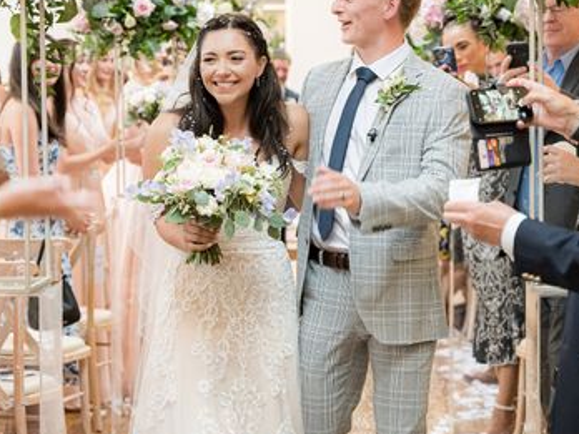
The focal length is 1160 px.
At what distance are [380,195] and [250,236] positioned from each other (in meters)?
0.48

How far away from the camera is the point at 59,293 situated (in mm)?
3506

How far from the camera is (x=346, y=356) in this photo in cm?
346

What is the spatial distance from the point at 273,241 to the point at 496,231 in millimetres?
1050

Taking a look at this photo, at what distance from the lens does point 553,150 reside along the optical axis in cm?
335

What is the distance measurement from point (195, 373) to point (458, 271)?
16.8 feet

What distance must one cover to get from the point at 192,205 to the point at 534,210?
0.95 m

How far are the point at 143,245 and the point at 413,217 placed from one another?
7.79ft

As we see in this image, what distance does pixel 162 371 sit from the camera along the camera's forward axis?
340 cm

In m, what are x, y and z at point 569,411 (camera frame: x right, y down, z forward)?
(0.62, 0.43, 2.60)

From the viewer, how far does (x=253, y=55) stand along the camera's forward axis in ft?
11.7

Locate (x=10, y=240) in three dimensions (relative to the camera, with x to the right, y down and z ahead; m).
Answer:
(-1.03, 0.09, 4.25)

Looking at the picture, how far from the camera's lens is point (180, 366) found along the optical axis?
11.1ft

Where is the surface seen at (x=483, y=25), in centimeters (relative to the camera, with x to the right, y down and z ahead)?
(96, -95, 577)

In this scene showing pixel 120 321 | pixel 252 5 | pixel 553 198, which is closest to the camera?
pixel 553 198

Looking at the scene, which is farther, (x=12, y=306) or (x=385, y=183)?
(x=12, y=306)

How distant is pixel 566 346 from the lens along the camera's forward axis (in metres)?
2.67

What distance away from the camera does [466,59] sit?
6162 millimetres

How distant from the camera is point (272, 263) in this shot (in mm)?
3463

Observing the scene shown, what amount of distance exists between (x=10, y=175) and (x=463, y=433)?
2.52 metres

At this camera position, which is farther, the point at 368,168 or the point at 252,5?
the point at 252,5

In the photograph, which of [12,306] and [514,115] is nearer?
[514,115]

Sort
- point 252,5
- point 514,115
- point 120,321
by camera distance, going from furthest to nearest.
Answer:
point 252,5 → point 120,321 → point 514,115
